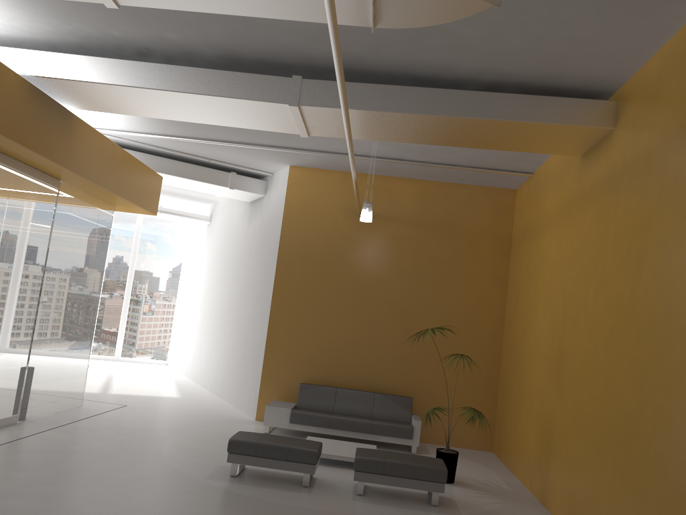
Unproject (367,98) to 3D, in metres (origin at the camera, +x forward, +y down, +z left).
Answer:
(6.20, -1.66, -0.26)

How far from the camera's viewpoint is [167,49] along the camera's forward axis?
21.0 feet

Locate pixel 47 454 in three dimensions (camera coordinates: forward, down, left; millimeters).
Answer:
(6540, 2165, 3249)

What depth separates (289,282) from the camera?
10.4 meters

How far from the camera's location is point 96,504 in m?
5.16

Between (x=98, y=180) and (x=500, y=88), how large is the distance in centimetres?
545

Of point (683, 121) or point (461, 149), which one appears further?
point (461, 149)

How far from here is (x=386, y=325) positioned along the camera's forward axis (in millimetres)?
10250

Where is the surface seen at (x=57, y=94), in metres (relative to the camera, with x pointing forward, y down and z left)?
(6.95, -1.90, 3.33)

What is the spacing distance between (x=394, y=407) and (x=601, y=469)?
4.55m

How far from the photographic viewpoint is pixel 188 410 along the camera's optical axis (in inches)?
409

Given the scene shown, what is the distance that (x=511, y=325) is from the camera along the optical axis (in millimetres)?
9615

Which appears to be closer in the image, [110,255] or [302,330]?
[302,330]

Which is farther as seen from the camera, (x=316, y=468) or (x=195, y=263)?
(x=195, y=263)

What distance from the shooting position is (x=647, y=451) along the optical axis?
15.0 ft

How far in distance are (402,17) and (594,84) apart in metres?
2.63

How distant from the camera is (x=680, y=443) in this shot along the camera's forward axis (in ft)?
13.5

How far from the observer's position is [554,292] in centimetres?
747

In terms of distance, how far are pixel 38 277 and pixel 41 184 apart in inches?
49.2

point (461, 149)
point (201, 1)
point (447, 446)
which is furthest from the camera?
point (461, 149)

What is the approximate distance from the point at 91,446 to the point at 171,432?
4.68ft

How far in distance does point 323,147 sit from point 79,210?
3.77 metres

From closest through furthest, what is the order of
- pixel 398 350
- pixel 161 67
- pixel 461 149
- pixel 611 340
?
pixel 611 340, pixel 161 67, pixel 461 149, pixel 398 350
